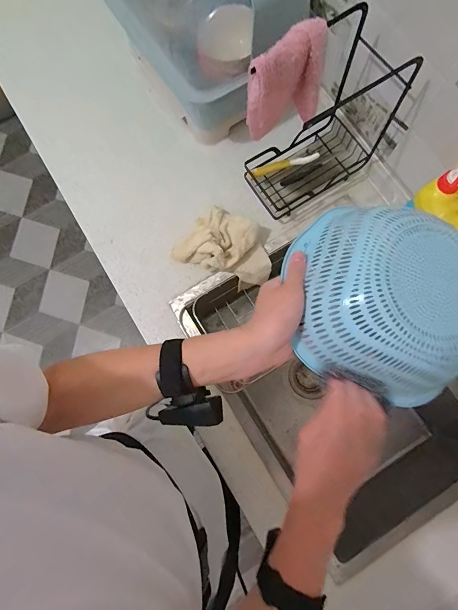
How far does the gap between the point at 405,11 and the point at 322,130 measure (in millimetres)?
226

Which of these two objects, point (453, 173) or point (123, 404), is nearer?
point (123, 404)

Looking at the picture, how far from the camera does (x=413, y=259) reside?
34.1cm

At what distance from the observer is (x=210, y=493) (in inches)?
22.74

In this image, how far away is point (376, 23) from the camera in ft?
1.86

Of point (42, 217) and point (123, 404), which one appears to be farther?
point (42, 217)

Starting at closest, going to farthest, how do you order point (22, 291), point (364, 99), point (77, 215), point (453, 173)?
point (453, 173), point (364, 99), point (77, 215), point (22, 291)

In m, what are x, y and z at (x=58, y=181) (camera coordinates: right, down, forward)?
(-0.375, -0.270, 0.760)

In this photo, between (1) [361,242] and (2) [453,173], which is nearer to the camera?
(1) [361,242]

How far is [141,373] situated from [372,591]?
0.61m

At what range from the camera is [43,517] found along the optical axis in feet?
0.76

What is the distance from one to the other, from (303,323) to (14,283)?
61.44 inches

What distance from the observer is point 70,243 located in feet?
5.03

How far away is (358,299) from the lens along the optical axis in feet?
1.10

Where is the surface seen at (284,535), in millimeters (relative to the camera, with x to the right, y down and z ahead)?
(59, 246, 368)

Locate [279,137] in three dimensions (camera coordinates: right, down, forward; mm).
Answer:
(113, -378, 779)

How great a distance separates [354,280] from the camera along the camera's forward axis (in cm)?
33.9

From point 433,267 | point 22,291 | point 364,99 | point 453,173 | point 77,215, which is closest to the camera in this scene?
point 433,267

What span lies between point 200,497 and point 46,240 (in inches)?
54.99

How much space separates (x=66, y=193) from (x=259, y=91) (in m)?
0.48

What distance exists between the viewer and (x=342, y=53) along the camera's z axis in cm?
64.9

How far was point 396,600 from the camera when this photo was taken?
23.37 inches

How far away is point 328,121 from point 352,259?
52.6 centimetres
